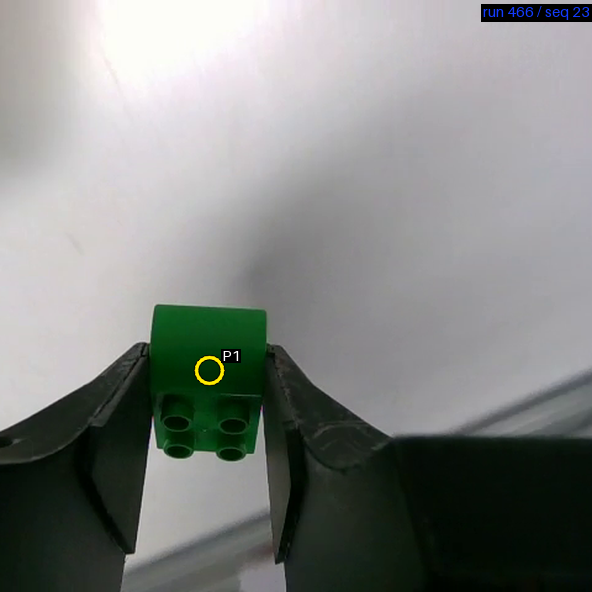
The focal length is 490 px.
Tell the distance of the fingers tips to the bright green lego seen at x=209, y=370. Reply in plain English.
Distance from the claw tips to the bright green lego seen at x=209, y=370 is estimated at 0.013 m.
